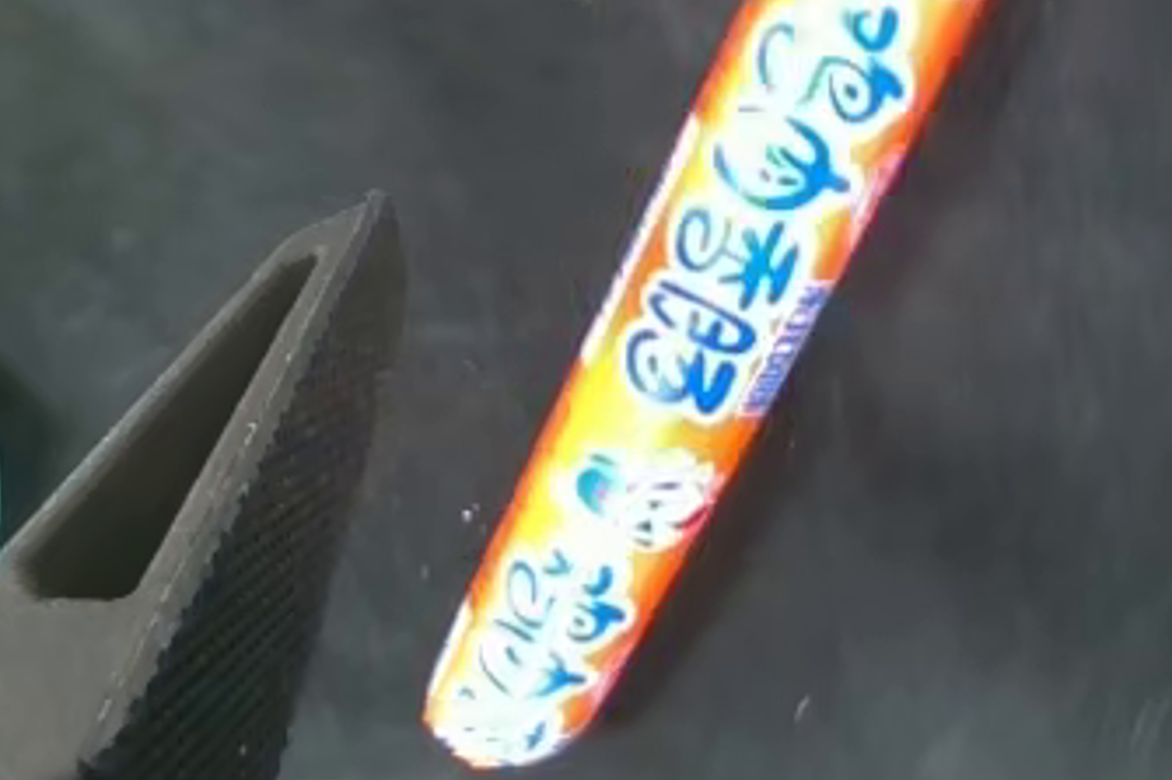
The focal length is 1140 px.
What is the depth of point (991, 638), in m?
0.189
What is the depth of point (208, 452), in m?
0.093
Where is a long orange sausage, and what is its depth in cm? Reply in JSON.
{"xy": [858, 12], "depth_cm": 13.9}
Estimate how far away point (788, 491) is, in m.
0.189
